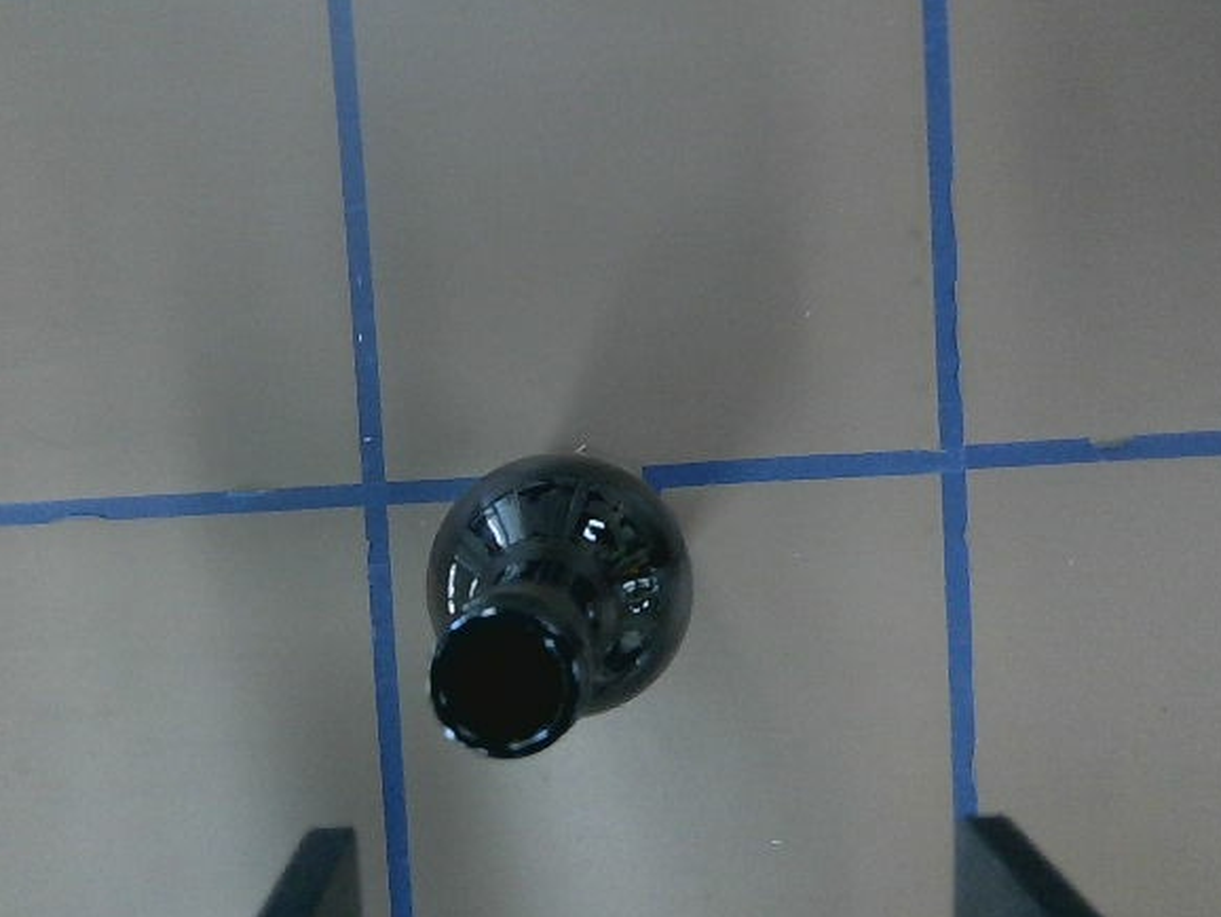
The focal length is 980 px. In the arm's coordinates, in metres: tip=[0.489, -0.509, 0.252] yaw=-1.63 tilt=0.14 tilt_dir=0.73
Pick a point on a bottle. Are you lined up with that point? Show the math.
Bottle: at (560, 611)
Where the gripper would land: (670, 626)
Offset right in the picture ≈ -0.016 m
Offset up in the picture ≈ 0.037 m
Picture right, in the arm's axes = (cos(yaw), sin(yaw)) = (cos(-1.63), sin(-1.63)) = (-0.059, -0.998)
Picture up, in the arm's axes = (-sin(yaw), cos(yaw)) = (0.998, -0.059)
Move = offset right · picture right + offset up · picture up = -0.016 · (-0.059, -0.998) + 0.037 · (0.998, -0.059) = (0.038, 0.014) m
Goal = tip + move = (0.489, -0.509) + (0.038, 0.014) = (0.527, -0.495) m
Distance to move = √(0.038² + 0.014²) = 0.040 m
Lined up (within 0.02 m)? 0.040 ≥ 0.02, so no
